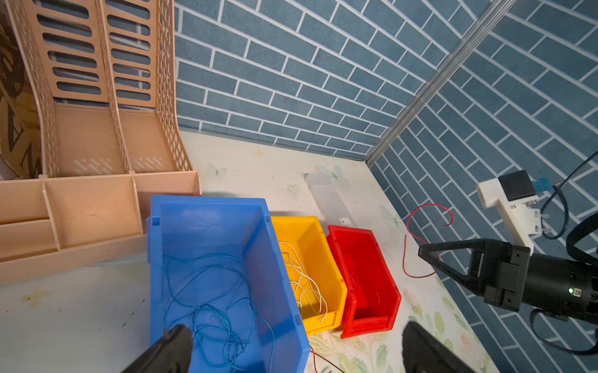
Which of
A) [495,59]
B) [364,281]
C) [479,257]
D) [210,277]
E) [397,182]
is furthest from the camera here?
[397,182]

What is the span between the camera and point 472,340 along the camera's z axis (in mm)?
525

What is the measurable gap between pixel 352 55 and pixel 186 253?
55.0 centimetres

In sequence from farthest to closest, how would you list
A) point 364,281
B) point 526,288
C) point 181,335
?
point 364,281 → point 526,288 → point 181,335

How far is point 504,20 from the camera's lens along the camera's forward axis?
1.912 feet

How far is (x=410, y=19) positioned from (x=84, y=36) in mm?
644

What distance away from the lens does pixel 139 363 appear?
0.058 meters

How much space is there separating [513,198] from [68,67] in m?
0.665

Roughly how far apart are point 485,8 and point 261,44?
57.2 centimetres

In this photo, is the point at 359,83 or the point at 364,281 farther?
the point at 359,83

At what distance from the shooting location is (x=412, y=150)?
755mm

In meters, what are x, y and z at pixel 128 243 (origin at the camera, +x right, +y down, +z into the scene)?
(-0.230, 0.072, 0.288)

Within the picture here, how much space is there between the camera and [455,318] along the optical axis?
548mm

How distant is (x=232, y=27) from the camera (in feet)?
1.440

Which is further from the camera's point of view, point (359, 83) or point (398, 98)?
point (398, 98)

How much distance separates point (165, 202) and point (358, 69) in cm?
54.6

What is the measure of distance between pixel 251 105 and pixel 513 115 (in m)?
0.643

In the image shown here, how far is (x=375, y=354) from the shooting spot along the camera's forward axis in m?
0.382

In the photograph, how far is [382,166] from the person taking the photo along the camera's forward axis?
2.767 feet

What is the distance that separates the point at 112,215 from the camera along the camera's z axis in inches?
11.82

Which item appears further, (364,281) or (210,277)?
(364,281)

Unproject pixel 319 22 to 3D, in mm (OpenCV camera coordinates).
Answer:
(43, -319, 482)

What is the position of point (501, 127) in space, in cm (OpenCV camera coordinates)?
(50.9, -13.6, 57.1)
